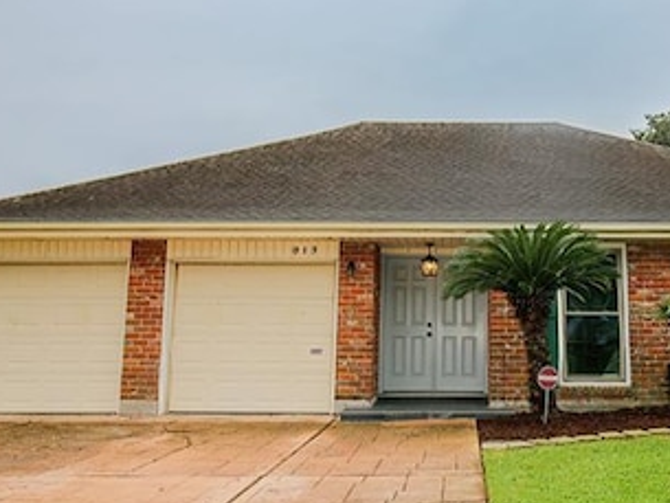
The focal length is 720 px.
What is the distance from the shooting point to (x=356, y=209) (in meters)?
10.6

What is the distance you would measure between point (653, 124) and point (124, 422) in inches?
953

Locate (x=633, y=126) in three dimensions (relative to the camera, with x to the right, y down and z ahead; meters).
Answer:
(12.44, -5.20, 28.32)

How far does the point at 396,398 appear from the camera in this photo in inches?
428

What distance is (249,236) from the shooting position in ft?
34.3

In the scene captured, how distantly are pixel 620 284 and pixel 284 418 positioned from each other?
494 centimetres

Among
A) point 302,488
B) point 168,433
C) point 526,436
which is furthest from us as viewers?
point 168,433

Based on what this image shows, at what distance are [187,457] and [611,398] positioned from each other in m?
5.36

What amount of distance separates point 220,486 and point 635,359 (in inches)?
230

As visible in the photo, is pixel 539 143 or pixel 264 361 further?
pixel 539 143

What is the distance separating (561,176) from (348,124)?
4907mm

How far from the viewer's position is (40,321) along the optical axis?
11.3 meters

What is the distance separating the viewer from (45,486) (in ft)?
22.1

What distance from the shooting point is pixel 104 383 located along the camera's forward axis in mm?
11059

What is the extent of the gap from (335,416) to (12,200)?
5.97m

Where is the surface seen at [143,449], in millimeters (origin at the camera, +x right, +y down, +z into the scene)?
(-1938, 2039, 8384)

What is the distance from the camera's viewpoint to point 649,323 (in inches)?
371

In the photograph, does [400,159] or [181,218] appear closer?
[181,218]

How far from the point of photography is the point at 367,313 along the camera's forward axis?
10.2 meters

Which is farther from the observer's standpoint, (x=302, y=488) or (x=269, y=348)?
(x=269, y=348)

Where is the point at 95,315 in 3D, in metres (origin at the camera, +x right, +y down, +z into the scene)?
(-3.28, 0.84, 11.13)

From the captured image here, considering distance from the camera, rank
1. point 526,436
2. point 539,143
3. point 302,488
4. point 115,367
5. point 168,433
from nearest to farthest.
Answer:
point 302,488, point 526,436, point 168,433, point 115,367, point 539,143

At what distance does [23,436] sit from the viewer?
9.60 m
